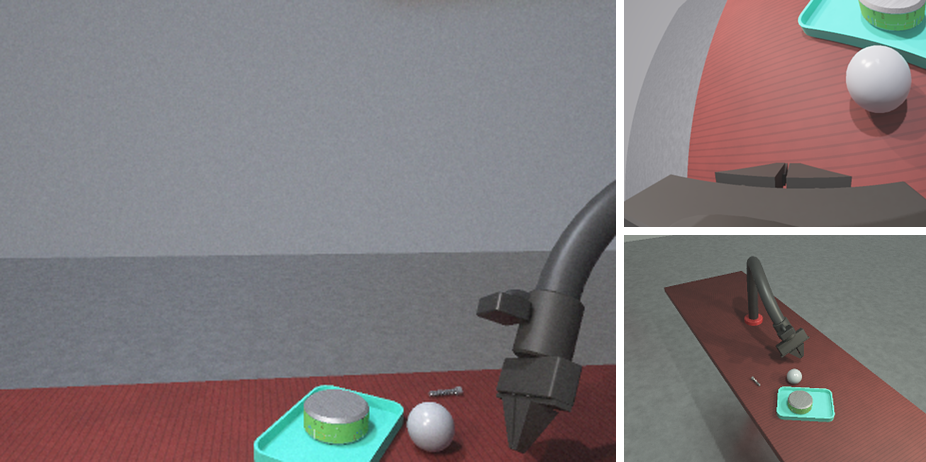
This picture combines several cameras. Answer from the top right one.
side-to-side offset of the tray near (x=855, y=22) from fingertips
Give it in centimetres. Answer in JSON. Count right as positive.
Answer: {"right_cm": 7.7}
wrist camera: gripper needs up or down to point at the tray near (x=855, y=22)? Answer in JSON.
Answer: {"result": "up"}
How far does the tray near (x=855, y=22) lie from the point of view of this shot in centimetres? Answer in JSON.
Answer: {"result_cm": 19.7}
